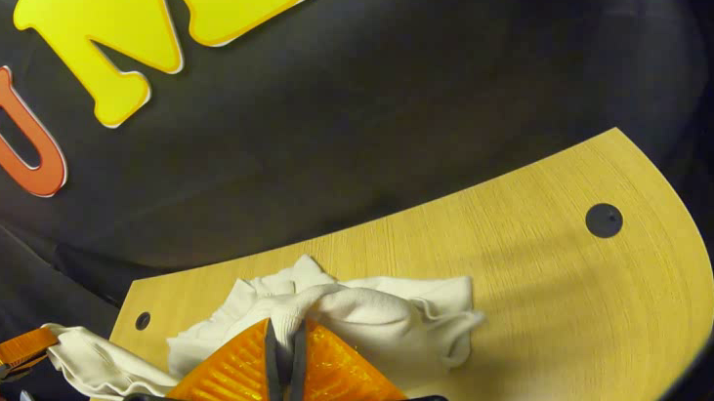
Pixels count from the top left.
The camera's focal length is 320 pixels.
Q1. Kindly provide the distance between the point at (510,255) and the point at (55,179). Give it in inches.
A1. approx. 30.7 in

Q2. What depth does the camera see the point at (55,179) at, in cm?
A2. approx. 39.1 cm

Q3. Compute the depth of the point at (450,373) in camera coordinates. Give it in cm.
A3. approx. 28.3 cm

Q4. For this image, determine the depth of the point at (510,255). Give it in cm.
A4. approx. 35.9 cm

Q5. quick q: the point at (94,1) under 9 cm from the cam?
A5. no

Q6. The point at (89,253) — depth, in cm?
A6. approx. 57.6 cm

